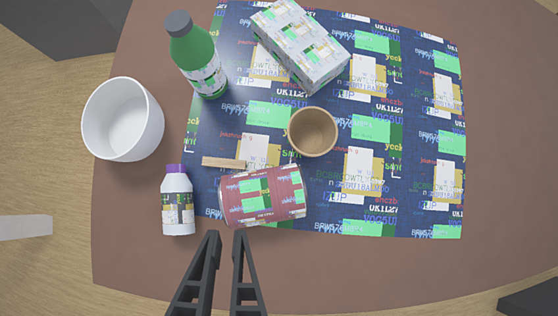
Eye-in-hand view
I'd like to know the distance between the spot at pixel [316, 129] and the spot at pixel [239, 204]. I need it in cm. Roughly 16.6 centimeters
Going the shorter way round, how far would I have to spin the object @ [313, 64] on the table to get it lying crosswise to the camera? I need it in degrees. Roughly 51 deg
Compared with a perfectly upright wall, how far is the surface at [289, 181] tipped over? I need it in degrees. Roughly 69 deg
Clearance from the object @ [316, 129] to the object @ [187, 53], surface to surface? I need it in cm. Roughly 11.8 centimeters
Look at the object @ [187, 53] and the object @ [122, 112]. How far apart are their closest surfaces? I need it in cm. Roughly 6.0 centimeters
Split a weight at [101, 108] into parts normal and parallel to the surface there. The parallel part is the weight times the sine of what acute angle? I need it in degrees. Roughly 86 deg
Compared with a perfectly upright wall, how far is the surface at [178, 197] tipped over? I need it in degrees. Roughly 63 deg
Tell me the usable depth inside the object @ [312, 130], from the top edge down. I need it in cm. Roughly 4.9 centimeters
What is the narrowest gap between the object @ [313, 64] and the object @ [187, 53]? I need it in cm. Roughly 7.9 centimeters
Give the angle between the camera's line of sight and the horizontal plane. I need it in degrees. Roughly 82 deg
